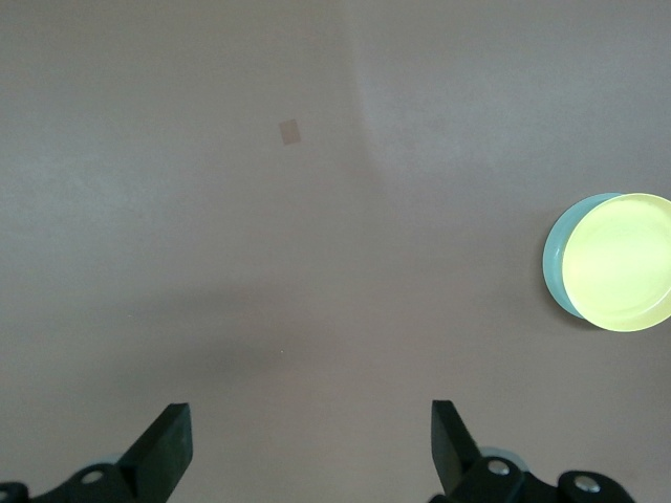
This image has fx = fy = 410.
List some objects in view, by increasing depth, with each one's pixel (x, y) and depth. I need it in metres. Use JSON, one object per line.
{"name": "yellow bowl", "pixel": [617, 260], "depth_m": 0.539}
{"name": "light blue bowl", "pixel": [555, 245], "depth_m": 0.543}

